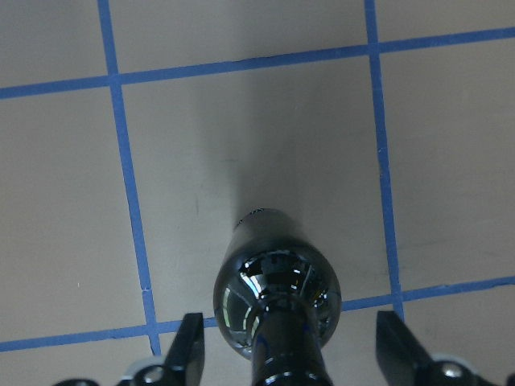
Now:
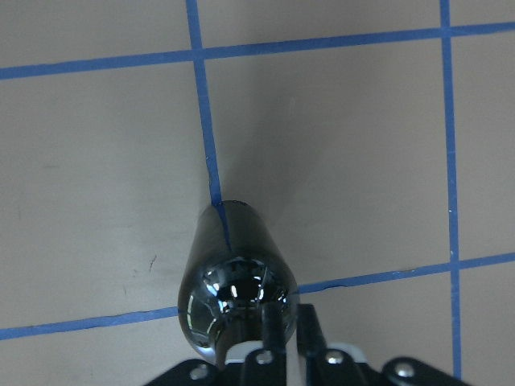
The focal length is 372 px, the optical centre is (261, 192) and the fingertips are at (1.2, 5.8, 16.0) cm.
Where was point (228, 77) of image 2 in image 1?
[402, 70]
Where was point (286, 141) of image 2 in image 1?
[457, 134]
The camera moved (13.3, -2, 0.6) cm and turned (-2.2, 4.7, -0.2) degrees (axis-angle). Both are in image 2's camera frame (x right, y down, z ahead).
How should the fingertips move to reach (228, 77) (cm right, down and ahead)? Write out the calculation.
In image 1: (402, 70)
Lens distortion: small
With the camera's turn undone = (402, 70) rotated by (2.2, -4.7, 0.2) degrees = (370, 58)
Disparity in x = 370 - 228 = 142 px
Pixels from centre = 370 - 261 = 109 px
Depth = (focal length * move right - pixels from centre * move ahead) / disparity = (372 * 13.3 - 109 * 0.6) / 142 = (4947.6 - 65.4) / 142 = 4882.2 / 142 = 34.4 cm
Right of the camera = (x - centre x) * depth / focal length = (228 - 261) * 34.4 / 372 = -3.1 cm
Down from the camera = (y - centre y) * depth / focal length = (77 - 192) * 34.4 / 372 = -10.6 cm
Offset = (right, down, depth) - fingertips = (-3.1, -10.6, 34.4) - (1.2, 5.8, 16.0) = (-4.3, -16.4, 18.4) cm
If I closed now, would that point be between the fingertips? no
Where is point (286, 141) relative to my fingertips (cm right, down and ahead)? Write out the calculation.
In image 1: (457, 134)
Lens distortion: small
With the camera's turn undone = (457, 134) rotated by (2.2, -4.7, 0.2) degrees = (421, 122)
Disparity in x = 421 - 286 = 135 px
Pixels from centre = 421 - 261 = 160 px
Depth = (focal length * move right - pixels from centre * move ahead) / disparity = (372 * 13.3 - 160 * 0.6) / 135 = (4947.6 - 96) / 135 = 4851.6 / 135 = 35.9 cm
Right of the camera = (x - centre x) * depth / focal length = (286 - 261) * 35.9 / 372 = 2.4 cm
Down from the camera = (y - centre y) * depth / focal length = (141 - 192) * 35.9 / 372 = -4.9 cm
Offset = (right, down, depth) - fingertips = (2.4, -4.9, 35.9) - (1.2, 5.8, 16.0) = (1.2, -10.7, 19.9) cm
If I closed now, would that point be between the fingertips? no
